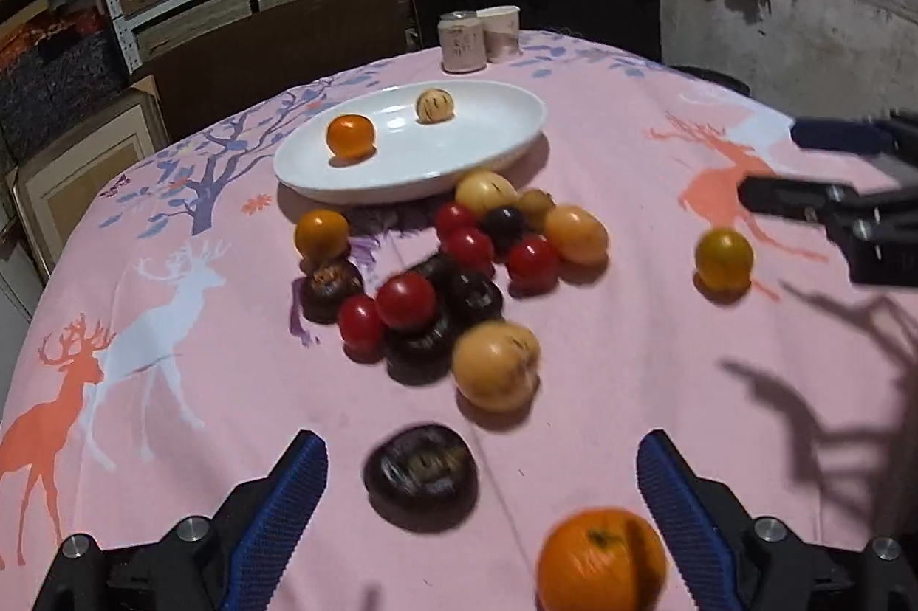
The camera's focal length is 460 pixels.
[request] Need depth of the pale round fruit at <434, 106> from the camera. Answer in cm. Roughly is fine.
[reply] 44 cm.
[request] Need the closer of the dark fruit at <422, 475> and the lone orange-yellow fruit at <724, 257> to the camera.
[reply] The dark fruit.
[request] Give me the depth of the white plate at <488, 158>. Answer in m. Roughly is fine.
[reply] 0.32 m.
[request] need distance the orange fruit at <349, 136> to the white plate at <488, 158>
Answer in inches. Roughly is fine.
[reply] 6 in.
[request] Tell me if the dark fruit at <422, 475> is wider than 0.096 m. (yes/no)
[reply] No.
